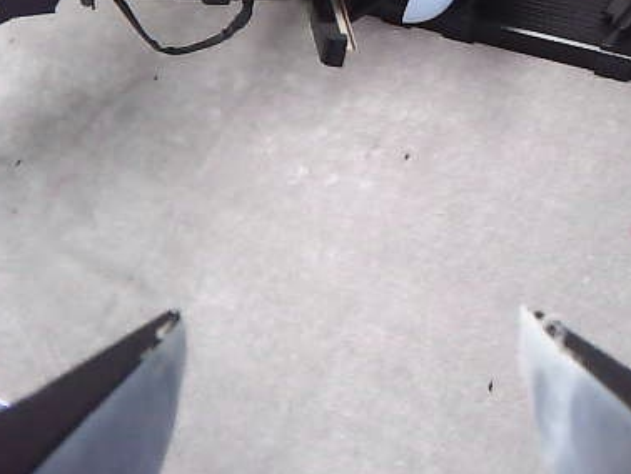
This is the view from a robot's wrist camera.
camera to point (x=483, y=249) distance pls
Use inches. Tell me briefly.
The range from the camera to point (x=483, y=249) is 18.8 inches.
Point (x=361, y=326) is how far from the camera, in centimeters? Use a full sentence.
From the viewpoint of this photo, point (x=361, y=326) is 47.9 centimeters away.
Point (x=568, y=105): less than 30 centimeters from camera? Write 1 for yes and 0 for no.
0
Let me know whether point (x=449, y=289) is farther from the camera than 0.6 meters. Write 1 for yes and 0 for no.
0
